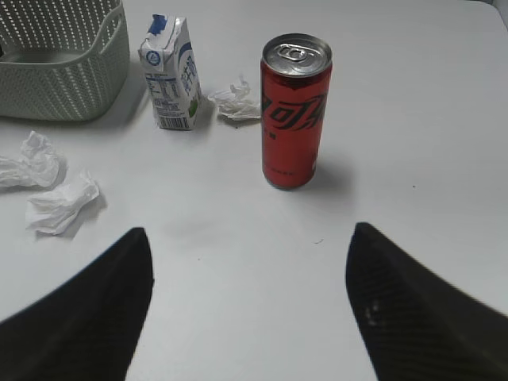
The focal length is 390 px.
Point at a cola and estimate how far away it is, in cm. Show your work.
Location: (296, 110)
Endpoints: (260, 111), (325, 111)
Size in pixels = 325 - 260 = 65 px
Actual size ≈ 5.4 cm
Depth = focal length · actual size / size in pixels = 390 · 5.4 / 65 = 32.4 cm
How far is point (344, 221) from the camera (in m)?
0.37
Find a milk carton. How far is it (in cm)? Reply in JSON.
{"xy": [171, 75], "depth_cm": 39.1}
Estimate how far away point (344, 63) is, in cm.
52.3
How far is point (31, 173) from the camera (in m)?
0.40
